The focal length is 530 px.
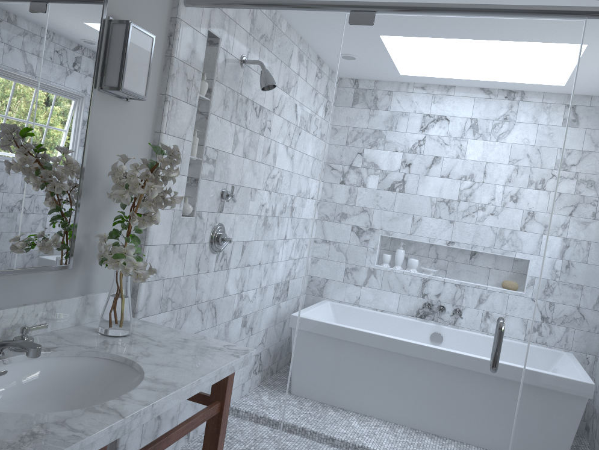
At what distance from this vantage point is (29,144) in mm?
1646

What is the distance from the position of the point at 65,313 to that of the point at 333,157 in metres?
5.23

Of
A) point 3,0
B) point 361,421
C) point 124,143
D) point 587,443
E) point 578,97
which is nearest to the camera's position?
point 3,0

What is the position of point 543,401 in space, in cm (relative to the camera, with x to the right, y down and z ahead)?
(211, 152, 462)

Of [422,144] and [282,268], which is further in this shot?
[422,144]

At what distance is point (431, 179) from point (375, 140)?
2.97 feet

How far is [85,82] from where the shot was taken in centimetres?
183

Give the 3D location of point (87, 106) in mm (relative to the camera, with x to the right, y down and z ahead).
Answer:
(-736, -412, 1852)

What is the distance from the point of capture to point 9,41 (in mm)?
1524

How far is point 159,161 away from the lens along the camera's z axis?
1.74m

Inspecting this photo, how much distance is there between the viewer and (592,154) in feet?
20.2

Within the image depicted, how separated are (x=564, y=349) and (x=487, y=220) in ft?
5.12

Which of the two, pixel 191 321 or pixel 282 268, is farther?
pixel 282 268

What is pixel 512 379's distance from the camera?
4.67 meters

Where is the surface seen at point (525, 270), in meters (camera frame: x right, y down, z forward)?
(2.46, 0.49, 5.83)

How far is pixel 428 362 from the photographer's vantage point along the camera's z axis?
15.8 ft

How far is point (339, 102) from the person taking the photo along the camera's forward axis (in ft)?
23.5

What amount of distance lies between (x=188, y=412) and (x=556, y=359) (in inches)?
142

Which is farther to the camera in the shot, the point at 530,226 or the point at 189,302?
the point at 530,226

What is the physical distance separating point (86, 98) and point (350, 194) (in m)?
4.91

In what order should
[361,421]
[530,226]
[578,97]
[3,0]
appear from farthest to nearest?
[578,97] → [530,226] → [361,421] → [3,0]

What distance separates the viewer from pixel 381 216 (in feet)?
20.7

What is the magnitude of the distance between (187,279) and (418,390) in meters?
2.32
